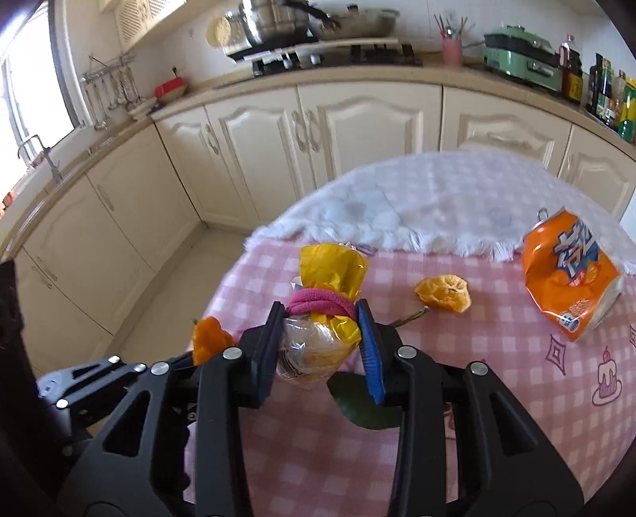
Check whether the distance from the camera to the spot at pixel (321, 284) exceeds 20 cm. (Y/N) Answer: N
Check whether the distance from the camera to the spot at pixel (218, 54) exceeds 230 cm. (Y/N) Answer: N
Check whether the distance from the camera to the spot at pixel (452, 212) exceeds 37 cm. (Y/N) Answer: N
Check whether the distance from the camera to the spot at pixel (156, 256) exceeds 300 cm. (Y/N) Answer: N
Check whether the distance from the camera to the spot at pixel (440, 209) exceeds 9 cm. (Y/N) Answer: Y
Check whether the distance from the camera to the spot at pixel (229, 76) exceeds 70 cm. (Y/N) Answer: Y
